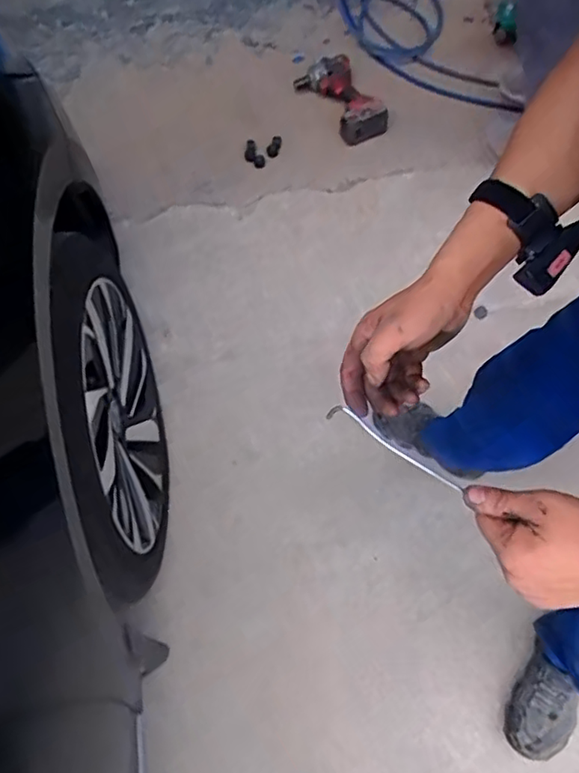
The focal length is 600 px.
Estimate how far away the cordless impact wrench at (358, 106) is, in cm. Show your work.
Edges: (313, 63), (371, 138)
Real size parallel to the image plane ≈ 25.5 cm
Apparent size = √((371 - 313)² + (138 - 63)²) = 95 px
Distance from the camera = focal length × real size / apparent size = 600 × 25.5 / 95 = 161.1 cm
